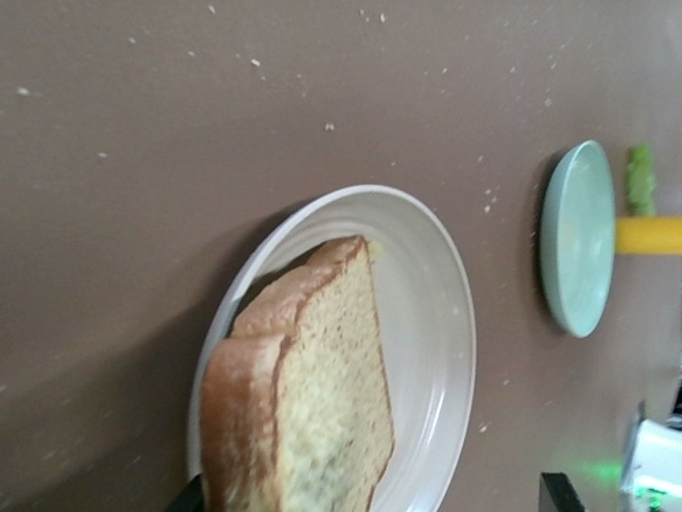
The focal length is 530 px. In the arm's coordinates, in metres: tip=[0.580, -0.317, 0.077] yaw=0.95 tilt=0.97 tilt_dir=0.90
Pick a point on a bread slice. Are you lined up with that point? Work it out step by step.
Bread slice: at (304, 416)
Where the gripper would land, going straight down: (328, 464)
Error right in the picture ~ -0.012 m
Error up in the picture ~ 0.022 m
Picture right, in the arm's axes = (cos(yaw), sin(yaw)) = (cos(0.95), sin(0.95)) = (0.582, 0.813)
Picture up, in the arm's axes = (-sin(yaw), cos(yaw)) = (-0.813, 0.582)
Move = error right * picture right + error up * picture up = -0.012 * (0.582, 0.813) + 0.022 * (-0.813, 0.582) = (-0.025, 0.003) m
Goal = tip + move = (0.580, -0.317) + (-0.025, 0.003) = (0.555, -0.314) m
Distance to move = sqrt((-0.025)**2 + 0.003**2) = 0.025 m
Lined up (within 0.02 m)? 0.025 >= 0.02, so no
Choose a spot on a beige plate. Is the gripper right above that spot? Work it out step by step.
Beige plate: at (433, 293)
Where the gripper would land, going straight down: (328, 464)
Error right in the picture ~ 0.139 m
Error up in the picture ~ 0.037 m
Picture right, in the arm's axes = (cos(yaw), sin(yaw)) = (cos(0.95), sin(0.95)) = (0.582, 0.813)
Picture up, in the arm's axes = (-sin(yaw), cos(yaw)) = (-0.813, 0.582)
Move = error right * picture right + error up * picture up = 0.139 * (0.582, 0.813) + 0.037 * (-0.813, 0.582) = (0.051, 0.135) m
Goal = tip + move = (0.580, -0.317) + (0.051, 0.135) = (0.631, -0.182) m
Distance to move = sqrt(0.051**2 + 0.135**2) = 0.144 m
Lined up (within 0.02 m)? 0.144 >= 0.02, so no
